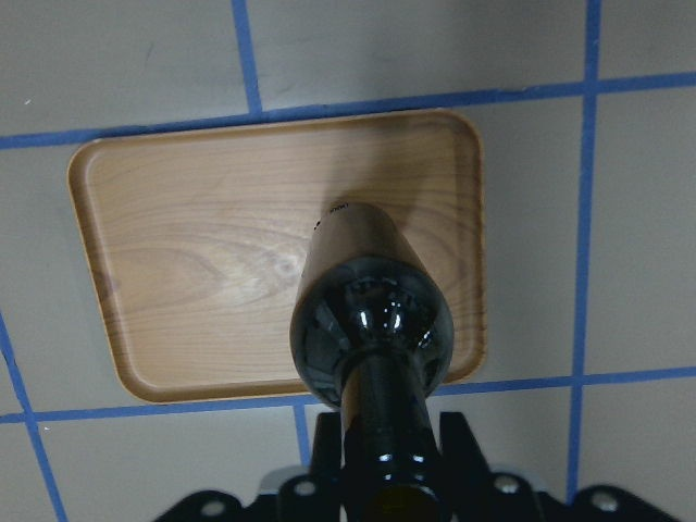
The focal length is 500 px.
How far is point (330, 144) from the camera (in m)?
0.37
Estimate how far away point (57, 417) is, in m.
0.45
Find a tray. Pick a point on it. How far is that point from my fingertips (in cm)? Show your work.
Where the fingertips would meet: pixel (389, 443), depth: about 16.0 cm
Tray: pixel (197, 220), depth: about 39.1 cm
Ahead = object depth - fingertip depth = 39.1 - 16.0 = 23.1 cm
Right of the fingertips: about -13.3 cm
Down from the fingertips: about -8.9 cm
Straight-line distance = sqrt(ahead^2 + right^2 + down^2) = sqrt(23.1^2 + (-13.3)^2 + (-8.9)^2) = 28.1 cm
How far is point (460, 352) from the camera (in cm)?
42.1
